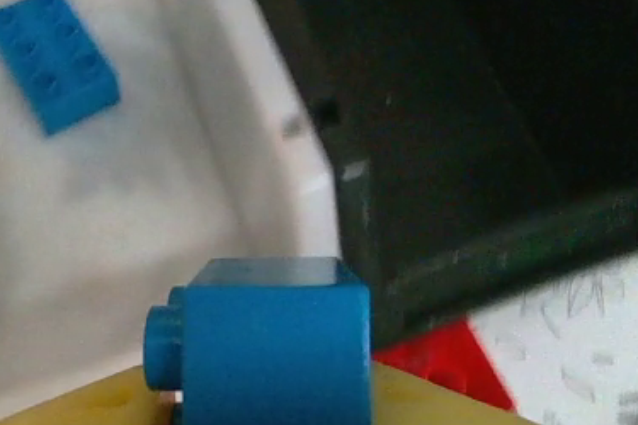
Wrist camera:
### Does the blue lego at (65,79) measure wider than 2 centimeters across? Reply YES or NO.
YES

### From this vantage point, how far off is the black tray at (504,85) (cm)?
26.8

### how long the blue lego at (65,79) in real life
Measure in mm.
50

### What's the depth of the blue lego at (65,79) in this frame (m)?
0.235

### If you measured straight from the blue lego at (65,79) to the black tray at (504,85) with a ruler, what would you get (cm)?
17.2

